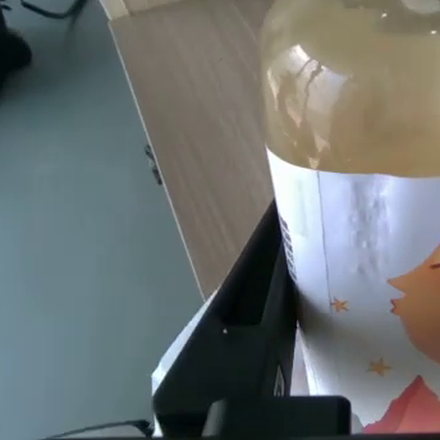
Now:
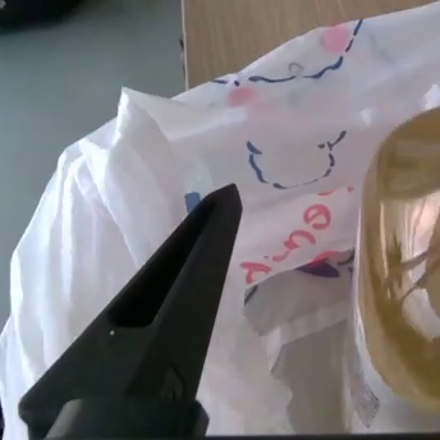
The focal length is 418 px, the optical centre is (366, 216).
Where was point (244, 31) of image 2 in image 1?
[213, 142]
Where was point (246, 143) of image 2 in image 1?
hidden
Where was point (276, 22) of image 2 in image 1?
[240, 126]
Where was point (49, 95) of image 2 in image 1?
[1, 188]
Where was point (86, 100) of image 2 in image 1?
[41, 185]
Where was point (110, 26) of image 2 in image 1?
[45, 103]
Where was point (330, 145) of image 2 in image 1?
hidden
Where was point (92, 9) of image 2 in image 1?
[22, 89]
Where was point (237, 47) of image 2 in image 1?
[211, 161]
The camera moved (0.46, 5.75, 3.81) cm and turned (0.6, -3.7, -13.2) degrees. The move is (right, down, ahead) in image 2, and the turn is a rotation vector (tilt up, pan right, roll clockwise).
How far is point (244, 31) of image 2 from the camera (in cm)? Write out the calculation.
Match in image 1: (213, 142)
Lens distortion: small
With the camera's turn undone = (213, 142) rotated by (-0.6, 3.7, 13.2) degrees = (263, 119)
Parallax in y = 119 - 31 = 88 px
Pixels from centre = 119 - 216 = -97 px
Depth = (focal length * move down - pixels from centre * move ahead) / parallax = (418 * 5.75 - (-97) * 3.81) / 88 = (2403.5 - (-369.57)) / 88 = 2773.07 / 88 = 31.5 cm
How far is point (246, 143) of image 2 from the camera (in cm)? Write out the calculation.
Match in image 1: hidden, so can't triangulate
Depth by eye: about 13.8 cm
